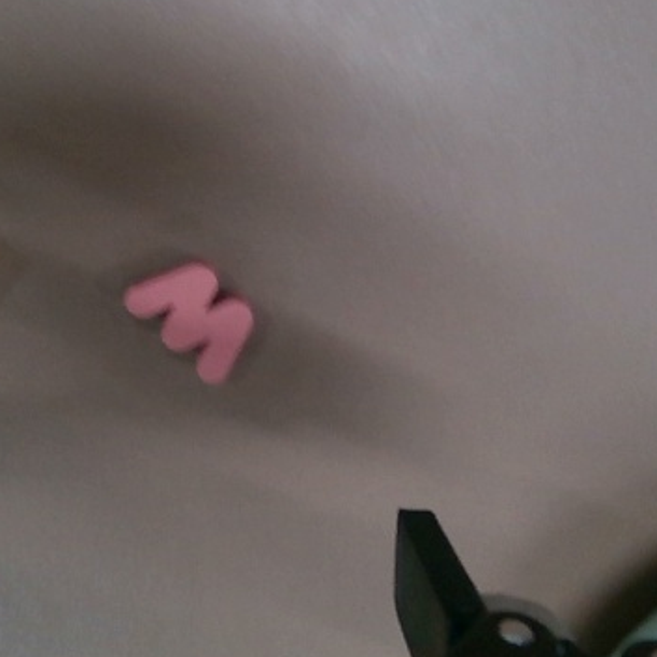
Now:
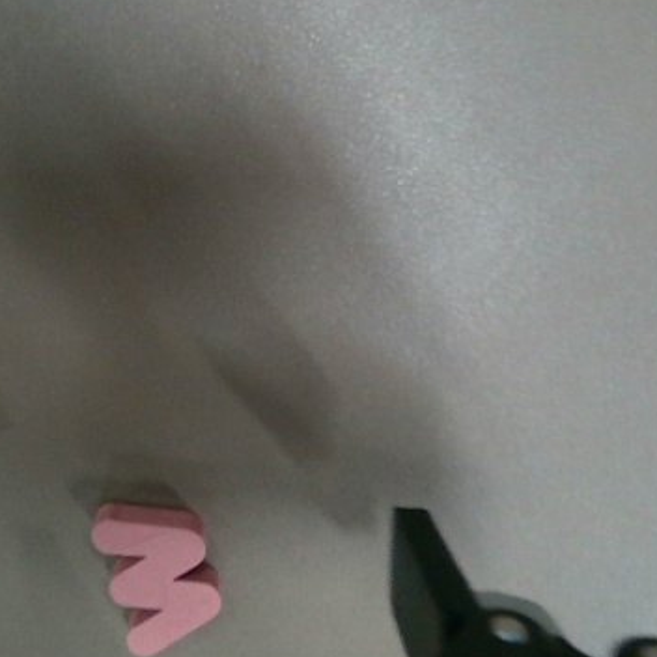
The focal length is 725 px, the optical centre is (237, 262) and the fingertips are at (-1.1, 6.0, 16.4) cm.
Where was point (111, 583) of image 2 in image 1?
[160, 337]
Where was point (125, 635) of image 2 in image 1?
[193, 370]
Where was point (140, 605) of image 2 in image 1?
[191, 344]
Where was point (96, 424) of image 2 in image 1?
[88, 228]
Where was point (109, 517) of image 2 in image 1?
[134, 290]
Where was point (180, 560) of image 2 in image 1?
[201, 294]
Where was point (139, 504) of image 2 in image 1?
[154, 272]
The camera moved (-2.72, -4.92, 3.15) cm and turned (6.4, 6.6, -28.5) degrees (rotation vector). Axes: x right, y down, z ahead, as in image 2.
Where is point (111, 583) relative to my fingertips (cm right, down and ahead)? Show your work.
In image 1: (160, 337)
Lens distortion: small
Corrected for the turn = (160, 337) rotated by (-6.4, -6.6, 28.5) degrees = (28, 351)
Parallax in y = 351 − 583 = -232 px
Pixels from centre = 351 − 262 = 89 px
Depth = (focal length × move down − pixels from centre × move ahead) / parallax = (725 × (-4.92) − 89 × 3.15) / (-232) = (-3567 − 280.35) / (-232) = -3847.35 / (-232) = 16.6 cm
Right of the camera = (x − centre x) × depth / focal length = (111 − 237) × 16.6 / 725 = -2.9 cm
Down from the camera = (y − centre y) × depth / focal length = (583 − 262) × 16.6 / 725 = 7.3 cm
Offset = (right, down, depth) − fingertips = (-2.9, 7.3, 16.6) − (-1.1, 6.0, 16.4) = (-1.8, 1.3, 0.2) cm
Would the fingertips close on that exact spot? maybe
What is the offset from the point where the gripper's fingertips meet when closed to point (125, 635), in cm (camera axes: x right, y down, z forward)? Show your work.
In image 1: (193, 370)
Lens distortion: small
Corrected for the turn = (193, 370) rotated by (-6.4, -6.6, 28.5) degrees = (41, 397)
Parallax in y = 397 − 635 = -238 px
Pixels from centre = 397 − 262 = 135 px
Depth = (focal length × move down − pixels from centre × move ahead) / parallax = (725 × (-4.92) − 135 × 3.15) / (-238) = (-3567 − 425.25) / (-238) = -3992.25 / (-238) = 16.8 cm
Right of the camera = (x − centre x) × depth / focal length = (125 − 237) × 16.8 / 725 = -2.6 cm
Down from the camera = (y − centre y) × depth / focal length = (635 − 262) × 16.8 / 725 = 8.6 cm
Offset = (right, down, depth) − fingertips = (-2.6, 8.6, 16.8) − (-1.1, 6.0, 16.4) = (-1.5, 2.6, 0.4) cm
Would the fingertips close on that exact spot? no
